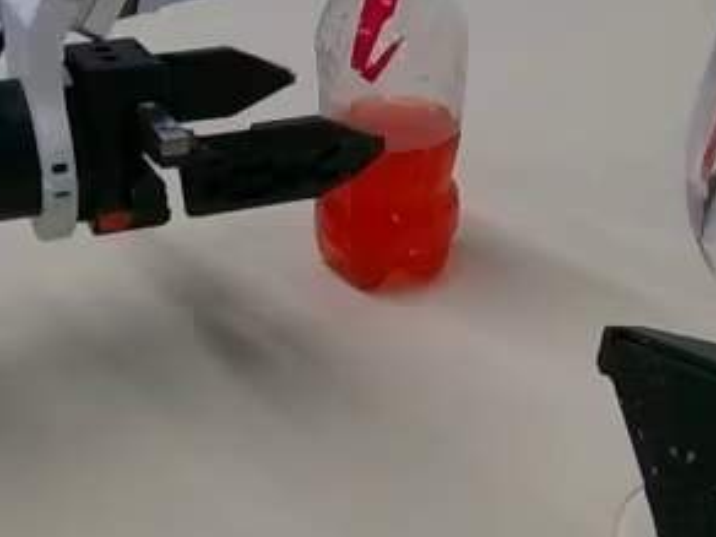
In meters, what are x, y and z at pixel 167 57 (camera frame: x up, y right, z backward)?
(0.074, -0.066, -0.333)

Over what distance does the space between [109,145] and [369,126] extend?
0.103 m

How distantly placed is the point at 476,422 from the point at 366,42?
14.0 centimetres

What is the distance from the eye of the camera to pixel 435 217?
0.395 m

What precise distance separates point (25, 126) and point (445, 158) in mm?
166

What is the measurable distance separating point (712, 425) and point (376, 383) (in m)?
0.263

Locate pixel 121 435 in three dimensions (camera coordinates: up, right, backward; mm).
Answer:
(-57, -80, -319)

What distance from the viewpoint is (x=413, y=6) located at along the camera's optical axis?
357 mm

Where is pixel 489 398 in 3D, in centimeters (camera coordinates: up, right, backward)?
(-4.5, 4.4, -34.4)

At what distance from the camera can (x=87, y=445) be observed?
31.3 centimetres

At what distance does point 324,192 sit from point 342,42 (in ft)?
0.184

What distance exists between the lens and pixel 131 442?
0.316 metres

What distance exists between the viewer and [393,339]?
14.67 inches

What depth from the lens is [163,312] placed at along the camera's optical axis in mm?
382

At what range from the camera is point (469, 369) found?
358 millimetres

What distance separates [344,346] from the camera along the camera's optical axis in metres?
0.367

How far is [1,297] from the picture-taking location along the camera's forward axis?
1.281 feet

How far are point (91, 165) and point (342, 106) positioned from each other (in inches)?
4.06
